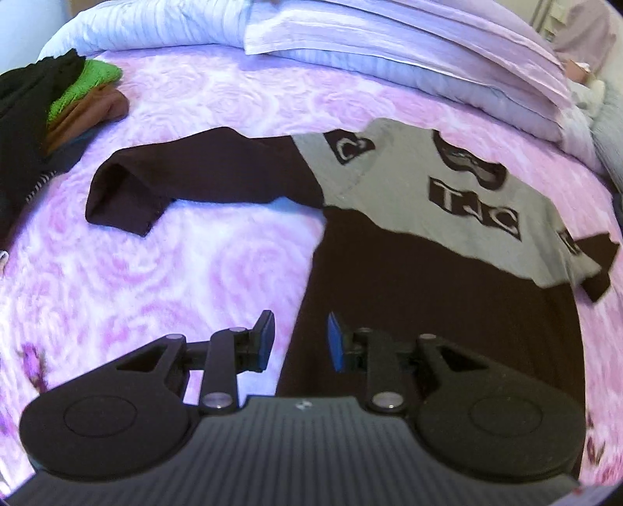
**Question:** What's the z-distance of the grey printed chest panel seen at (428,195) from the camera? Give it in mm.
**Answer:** 326 millimetres

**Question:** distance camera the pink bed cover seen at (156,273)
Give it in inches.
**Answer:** 9.1 inches

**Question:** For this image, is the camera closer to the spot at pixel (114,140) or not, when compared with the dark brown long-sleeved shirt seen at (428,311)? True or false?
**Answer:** false

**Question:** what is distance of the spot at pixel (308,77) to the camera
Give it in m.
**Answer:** 0.457 metres

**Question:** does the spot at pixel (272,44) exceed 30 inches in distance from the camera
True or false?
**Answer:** false

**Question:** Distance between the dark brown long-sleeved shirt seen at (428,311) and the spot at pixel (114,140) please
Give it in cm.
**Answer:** 43.4 centimetres

